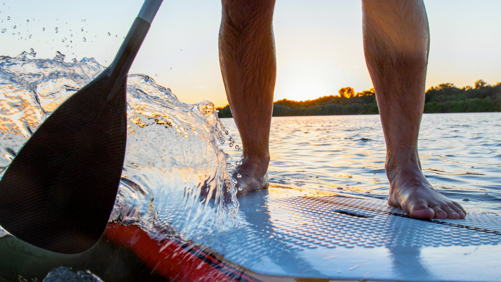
(1) Tell me if the paddle blade at (x=67, y=172) would slide into a 10 centimeters opening without touching the sides. Yes or no?
Solution: No
